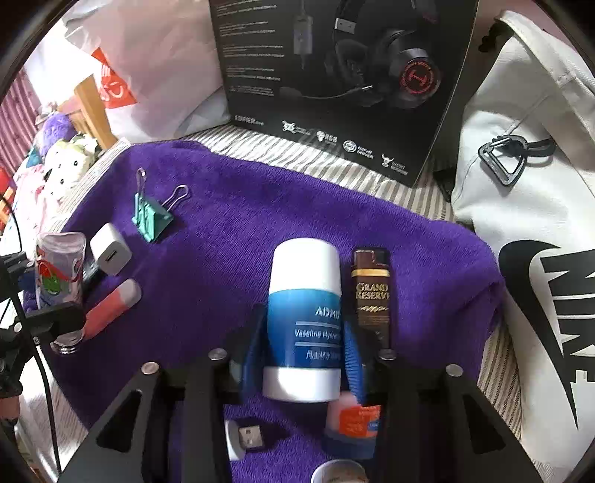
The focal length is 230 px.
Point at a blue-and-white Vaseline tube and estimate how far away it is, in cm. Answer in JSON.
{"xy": [305, 320], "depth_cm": 9.3}
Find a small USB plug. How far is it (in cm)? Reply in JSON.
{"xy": [247, 438], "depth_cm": 8.4}
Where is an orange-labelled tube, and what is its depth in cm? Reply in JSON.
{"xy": [355, 418], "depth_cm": 8.4}
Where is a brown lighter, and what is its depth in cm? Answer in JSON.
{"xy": [372, 294], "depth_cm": 12.3}
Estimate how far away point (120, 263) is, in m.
0.139
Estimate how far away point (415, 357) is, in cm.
11.2
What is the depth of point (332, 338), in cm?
9.3
